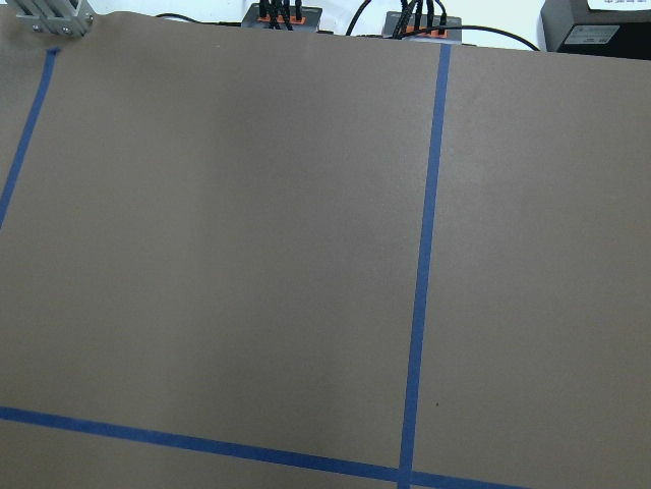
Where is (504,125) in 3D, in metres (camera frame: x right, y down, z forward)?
(0.169, -0.111, 0.445)

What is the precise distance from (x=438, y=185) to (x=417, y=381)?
175 millimetres

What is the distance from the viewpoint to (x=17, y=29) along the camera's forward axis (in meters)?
0.500

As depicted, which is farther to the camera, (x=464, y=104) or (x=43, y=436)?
(x=464, y=104)

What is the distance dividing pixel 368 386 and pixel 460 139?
0.793 feet

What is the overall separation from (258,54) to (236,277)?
232 mm

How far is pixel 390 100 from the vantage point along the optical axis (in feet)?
1.502

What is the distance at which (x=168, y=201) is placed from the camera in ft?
1.444

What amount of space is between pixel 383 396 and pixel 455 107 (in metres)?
0.276

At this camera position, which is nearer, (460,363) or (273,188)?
(460,363)

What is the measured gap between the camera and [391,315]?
402mm

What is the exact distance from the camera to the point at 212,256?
42.4 cm

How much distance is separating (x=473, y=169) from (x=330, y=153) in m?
0.134

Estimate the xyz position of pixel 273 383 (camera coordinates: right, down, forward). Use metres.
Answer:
(-0.044, 0.117, 0.391)

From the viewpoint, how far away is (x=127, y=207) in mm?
440

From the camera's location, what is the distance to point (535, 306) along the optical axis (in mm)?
399

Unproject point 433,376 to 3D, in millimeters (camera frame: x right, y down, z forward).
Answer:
(89, 110, 387)

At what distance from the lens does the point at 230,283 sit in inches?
16.38

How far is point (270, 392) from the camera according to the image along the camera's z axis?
38.9 centimetres

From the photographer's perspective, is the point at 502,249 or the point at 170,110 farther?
the point at 170,110

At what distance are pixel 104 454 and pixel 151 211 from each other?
0.211 meters
